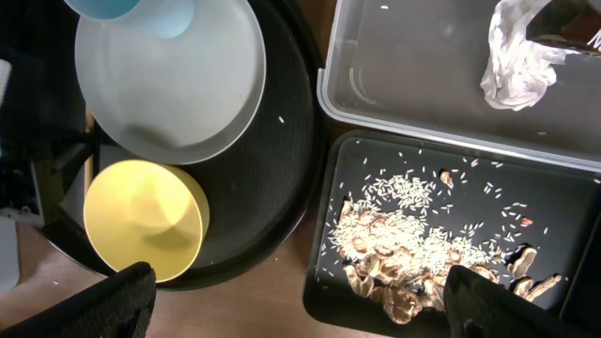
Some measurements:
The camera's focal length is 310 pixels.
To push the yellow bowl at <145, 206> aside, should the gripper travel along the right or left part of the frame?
left
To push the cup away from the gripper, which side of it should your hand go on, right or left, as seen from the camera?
right
